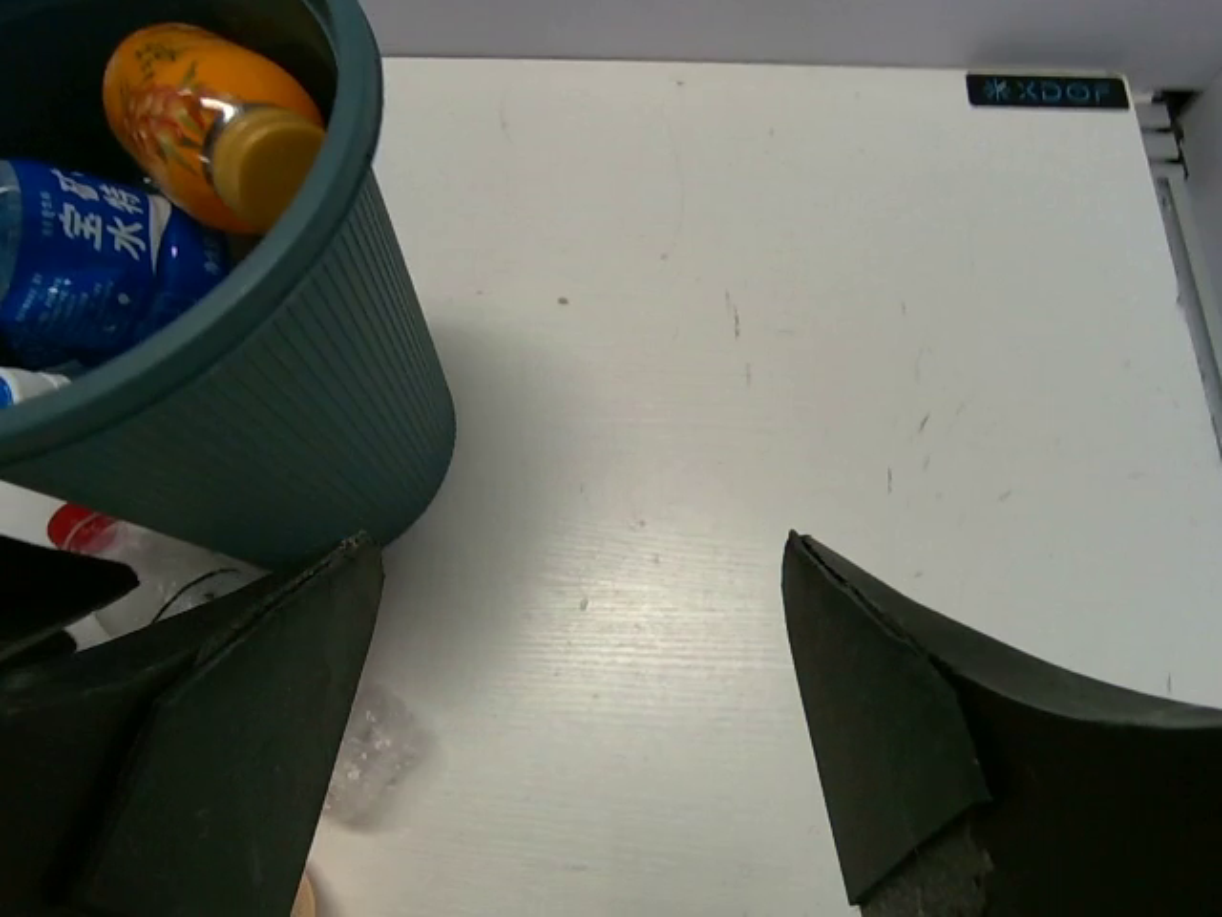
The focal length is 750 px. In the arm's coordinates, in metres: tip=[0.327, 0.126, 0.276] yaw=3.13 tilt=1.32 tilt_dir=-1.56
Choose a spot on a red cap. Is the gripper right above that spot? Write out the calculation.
Red cap: at (79, 530)
Going straight down, the gripper lands at: (636, 710)
Offset right in the picture ≈ -0.296 m
Offset up in the picture ≈ 0.087 m
Picture right, in the arm's axes = (cos(yaw), sin(yaw)) = (cos(3.13), sin(3.13)) = (-1.000, 0.012)
Picture up, in the arm's axes = (-sin(yaw), cos(yaw)) = (-0.012, -1.000)
Move = offset right × picture right + offset up × picture up = -0.296 × (-1.000, 0.012) + 0.087 × (-0.012, -1.000) = (0.295, -0.091) m
New position = tip + move = (0.327, 0.126) + (0.295, -0.091) = (0.622, 0.035) m
Length of the move = √(0.295² + (-0.091)²) = 0.309 m
Lined up (within 0.02 m)? 0.309 ≥ 0.02, so no
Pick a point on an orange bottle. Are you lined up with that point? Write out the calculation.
Orange bottle: at (222, 128)
Going straight down, the gripper lands at: (636, 710)
Offset right in the picture ≈ -0.122 m
Offset up in the picture ≈ 0.151 m
Picture right, in the arm's axes = (cos(yaw), sin(yaw)) = (cos(3.13), sin(3.13)) = (-1.000, 0.012)
Picture up, in the arm's axes = (-sin(yaw), cos(yaw)) = (-0.012, -1.000)
Move = offset right × picture right + offset up × picture up = -0.122 × (-1.000, 0.012) + 0.151 × (-0.012, -1.000) = (0.120, -0.152) m
New position = tip + move = (0.327, 0.126) + (0.120, -0.152) = (0.447, -0.026) m
Length of the move = √(0.120² + (-0.152)²) = 0.194 m
Lined up (within 0.02 m)? 0.194 ≥ 0.02, so no
